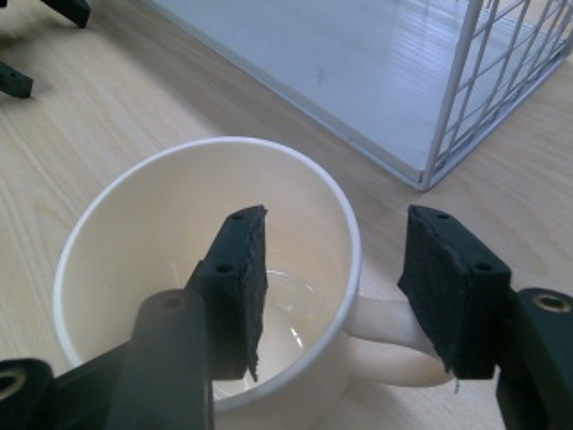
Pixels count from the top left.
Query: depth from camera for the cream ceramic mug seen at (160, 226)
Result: 140 millimeters
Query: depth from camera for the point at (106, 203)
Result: 120 millimeters
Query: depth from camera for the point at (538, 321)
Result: 60 millimeters
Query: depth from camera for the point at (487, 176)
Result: 214 millimeters
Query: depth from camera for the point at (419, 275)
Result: 92 millimeters
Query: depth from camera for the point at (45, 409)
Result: 55 millimeters
